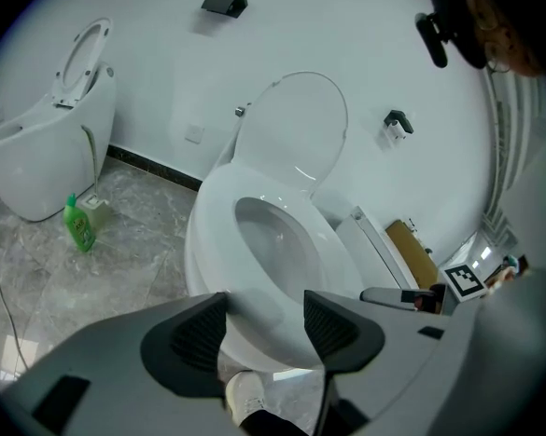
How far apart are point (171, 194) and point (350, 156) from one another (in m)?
1.11

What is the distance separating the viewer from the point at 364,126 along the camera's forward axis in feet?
2.20

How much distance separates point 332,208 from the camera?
1037 mm

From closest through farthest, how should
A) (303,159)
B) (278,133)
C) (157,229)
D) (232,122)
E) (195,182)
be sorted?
(278,133) → (303,159) → (157,229) → (232,122) → (195,182)

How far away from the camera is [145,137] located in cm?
59.2

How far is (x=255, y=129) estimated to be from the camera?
0.39 meters

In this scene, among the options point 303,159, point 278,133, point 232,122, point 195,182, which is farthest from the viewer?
point 195,182

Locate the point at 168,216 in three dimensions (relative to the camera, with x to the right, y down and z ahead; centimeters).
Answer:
(-52.1, -0.9, 60.2)

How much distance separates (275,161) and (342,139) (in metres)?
0.26

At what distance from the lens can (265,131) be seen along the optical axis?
401 millimetres

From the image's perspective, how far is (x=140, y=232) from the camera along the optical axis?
0.46 meters

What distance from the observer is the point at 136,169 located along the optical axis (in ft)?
2.19

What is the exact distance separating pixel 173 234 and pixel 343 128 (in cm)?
82.6

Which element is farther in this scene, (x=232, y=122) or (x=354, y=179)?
(x=354, y=179)

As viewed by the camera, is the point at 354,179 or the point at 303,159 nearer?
the point at 303,159

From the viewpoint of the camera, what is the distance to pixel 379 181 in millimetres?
901

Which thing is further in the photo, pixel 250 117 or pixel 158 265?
pixel 158 265

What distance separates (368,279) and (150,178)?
4.575 feet

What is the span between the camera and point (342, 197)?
980mm

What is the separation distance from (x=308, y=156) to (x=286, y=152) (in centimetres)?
8.2

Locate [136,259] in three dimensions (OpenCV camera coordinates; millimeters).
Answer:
(-509, 155, 385)

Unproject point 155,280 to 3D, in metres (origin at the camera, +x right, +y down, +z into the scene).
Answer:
(-0.419, 0.226, 0.385)

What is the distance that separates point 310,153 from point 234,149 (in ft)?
0.83
